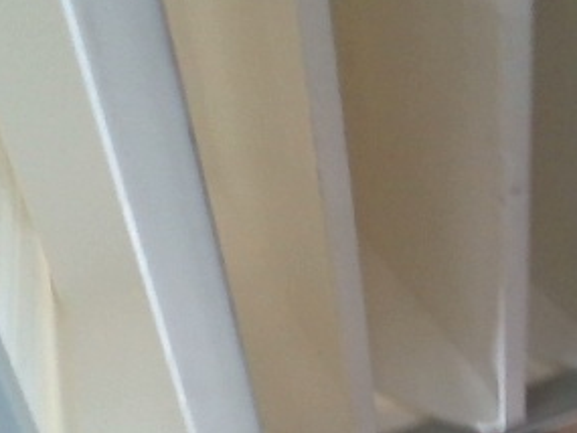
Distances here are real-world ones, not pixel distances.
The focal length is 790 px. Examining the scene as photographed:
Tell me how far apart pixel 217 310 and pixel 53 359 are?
0.857 feet

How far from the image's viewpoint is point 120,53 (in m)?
0.12

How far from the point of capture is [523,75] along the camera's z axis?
26.9 centimetres

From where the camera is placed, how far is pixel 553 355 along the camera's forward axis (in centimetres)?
37.4

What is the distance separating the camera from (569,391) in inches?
14.30

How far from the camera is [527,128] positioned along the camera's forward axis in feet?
0.91

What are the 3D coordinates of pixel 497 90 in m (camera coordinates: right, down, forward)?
(0.075, -0.045, 0.277)

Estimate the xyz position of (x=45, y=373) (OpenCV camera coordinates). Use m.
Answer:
(-0.101, 0.067, 0.342)

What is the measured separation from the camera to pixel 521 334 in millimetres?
318

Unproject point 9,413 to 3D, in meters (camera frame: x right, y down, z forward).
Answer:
(-0.094, 0.068, 0.277)

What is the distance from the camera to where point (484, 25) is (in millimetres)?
276

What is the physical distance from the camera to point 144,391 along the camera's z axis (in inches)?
14.87

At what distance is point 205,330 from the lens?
13.8 cm
